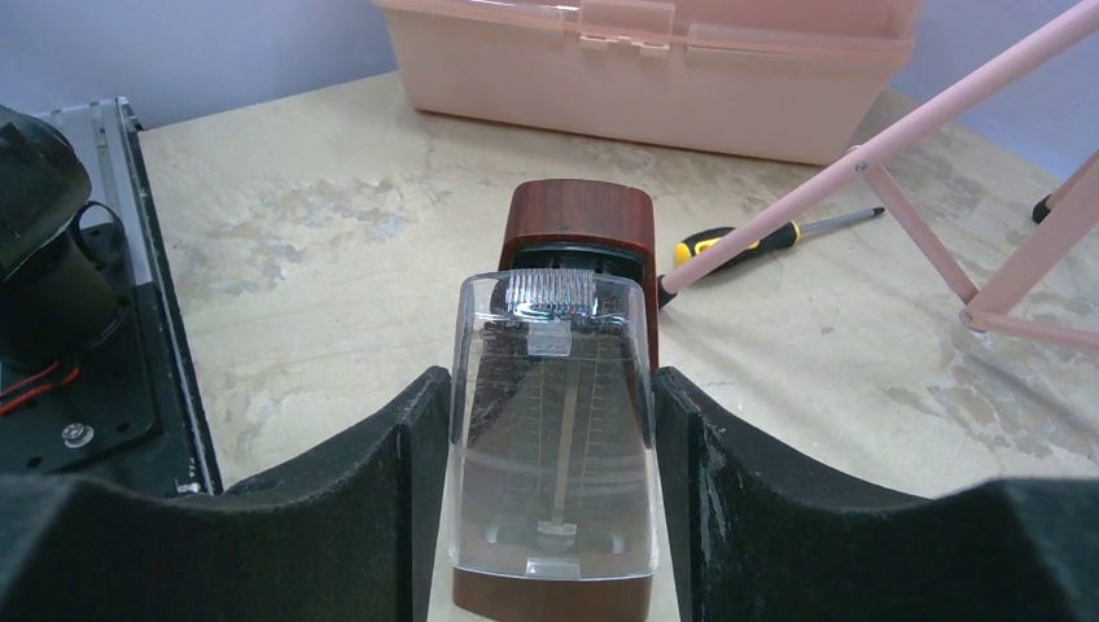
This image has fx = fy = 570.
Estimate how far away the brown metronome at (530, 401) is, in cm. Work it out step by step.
Actual span ≈ 4.2 cm
Endpoints: (452, 401), (651, 401)
Apparent span = 651 - 452 = 199 px
Depth = focal length · actual span / apparent span = 570 · 4.2 / 199 = 12.0 cm
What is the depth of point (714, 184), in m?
0.48
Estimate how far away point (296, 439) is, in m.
0.32
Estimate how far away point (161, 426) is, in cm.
31.2
